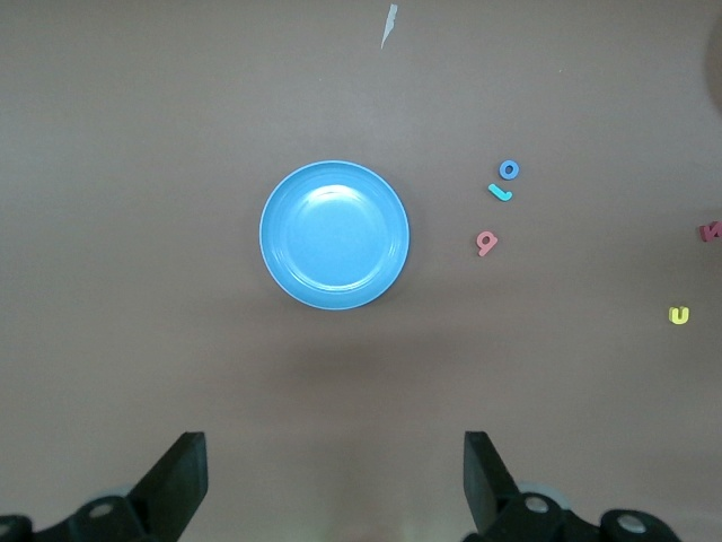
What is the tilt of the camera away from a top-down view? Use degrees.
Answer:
10 degrees
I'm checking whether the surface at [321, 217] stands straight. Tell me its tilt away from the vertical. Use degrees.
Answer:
89 degrees
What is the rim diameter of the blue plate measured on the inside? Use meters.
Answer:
0.184 metres
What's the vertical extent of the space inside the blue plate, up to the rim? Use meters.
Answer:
0.018 metres
